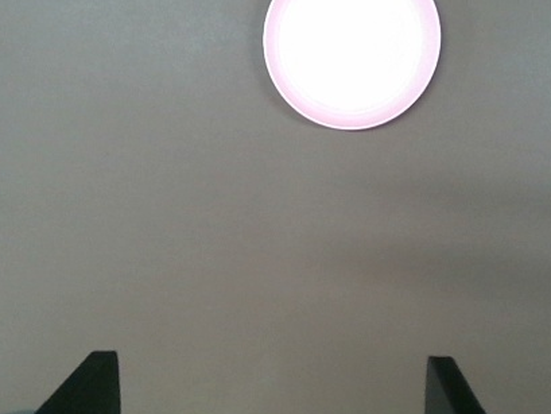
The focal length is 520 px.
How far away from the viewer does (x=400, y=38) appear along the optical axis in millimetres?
584

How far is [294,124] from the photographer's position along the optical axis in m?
0.623

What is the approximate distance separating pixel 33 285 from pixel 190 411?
268 millimetres

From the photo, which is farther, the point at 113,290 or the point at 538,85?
the point at 113,290

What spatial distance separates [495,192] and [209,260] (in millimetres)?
364

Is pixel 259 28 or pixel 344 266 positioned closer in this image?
pixel 259 28

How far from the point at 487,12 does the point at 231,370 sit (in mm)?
545

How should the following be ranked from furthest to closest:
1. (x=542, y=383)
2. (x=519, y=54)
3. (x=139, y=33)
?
(x=542, y=383), (x=139, y=33), (x=519, y=54)

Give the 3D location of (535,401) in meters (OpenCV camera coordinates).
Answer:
(0.342, 0.255, 0.671)

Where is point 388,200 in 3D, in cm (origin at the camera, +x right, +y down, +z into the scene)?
(13.9, -0.8, 63.2)

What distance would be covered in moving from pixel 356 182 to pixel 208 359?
30.5 centimetres

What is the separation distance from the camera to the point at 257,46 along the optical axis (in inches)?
23.92

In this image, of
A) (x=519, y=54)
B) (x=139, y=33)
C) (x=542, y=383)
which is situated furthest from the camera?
(x=542, y=383)

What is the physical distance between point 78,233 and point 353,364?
392 mm

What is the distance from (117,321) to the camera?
70.3 centimetres

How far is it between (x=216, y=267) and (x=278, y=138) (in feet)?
0.601

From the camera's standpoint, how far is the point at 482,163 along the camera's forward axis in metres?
0.612

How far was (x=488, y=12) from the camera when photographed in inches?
22.62

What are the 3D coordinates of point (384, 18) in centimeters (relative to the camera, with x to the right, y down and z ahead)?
(12.5, -21.5, 58.2)

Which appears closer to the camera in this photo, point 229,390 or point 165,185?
point 165,185

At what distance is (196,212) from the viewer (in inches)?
25.98

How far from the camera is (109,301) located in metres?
0.697

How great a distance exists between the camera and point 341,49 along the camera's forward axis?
59.4 centimetres
